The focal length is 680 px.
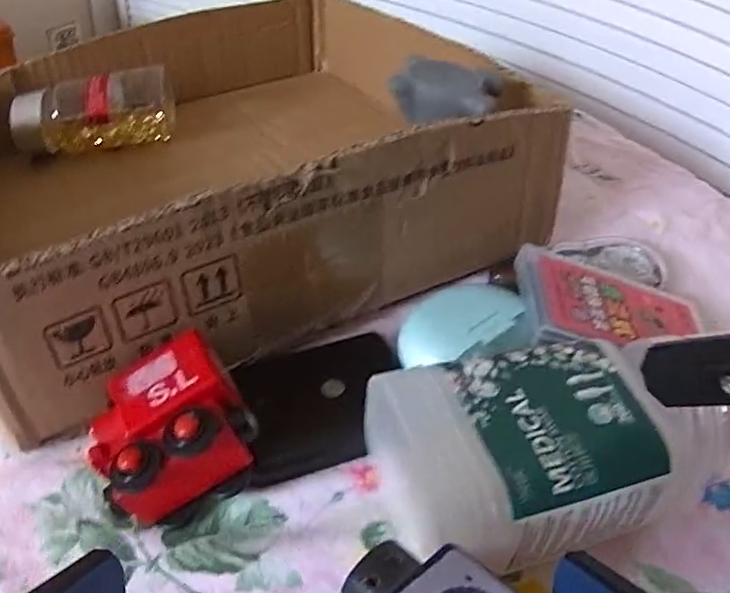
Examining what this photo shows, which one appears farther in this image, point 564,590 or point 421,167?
point 421,167

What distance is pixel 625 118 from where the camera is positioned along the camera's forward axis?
0.56m

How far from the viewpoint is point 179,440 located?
0.620 ft

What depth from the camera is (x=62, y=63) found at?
37.0 cm

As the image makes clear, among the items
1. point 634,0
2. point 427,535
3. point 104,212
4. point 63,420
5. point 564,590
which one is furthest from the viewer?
point 634,0

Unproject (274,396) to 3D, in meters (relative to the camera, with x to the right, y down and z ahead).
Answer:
(-0.031, 0.034, 0.233)

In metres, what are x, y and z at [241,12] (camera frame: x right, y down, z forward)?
(-0.078, -0.189, 0.414)

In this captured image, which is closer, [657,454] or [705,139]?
[657,454]

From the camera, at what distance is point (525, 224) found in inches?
11.42

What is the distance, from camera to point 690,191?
14.29 inches

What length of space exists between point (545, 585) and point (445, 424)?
0.06m

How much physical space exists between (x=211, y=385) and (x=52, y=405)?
0.06m

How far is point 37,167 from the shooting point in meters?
0.36

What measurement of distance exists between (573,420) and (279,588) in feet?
0.33

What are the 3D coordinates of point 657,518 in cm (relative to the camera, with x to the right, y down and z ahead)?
(9.2, 6.6, 18.8)

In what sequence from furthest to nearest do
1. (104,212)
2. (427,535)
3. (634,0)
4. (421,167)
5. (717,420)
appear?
(634,0) > (104,212) > (421,167) > (717,420) > (427,535)

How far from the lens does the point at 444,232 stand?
267 mm

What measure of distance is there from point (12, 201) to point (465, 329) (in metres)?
0.25

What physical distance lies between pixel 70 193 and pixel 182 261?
16.5 cm

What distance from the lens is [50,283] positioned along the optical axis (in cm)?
18.8

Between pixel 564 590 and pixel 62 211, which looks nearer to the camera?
pixel 564 590

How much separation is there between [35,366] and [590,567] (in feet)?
0.57

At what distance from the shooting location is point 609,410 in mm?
188
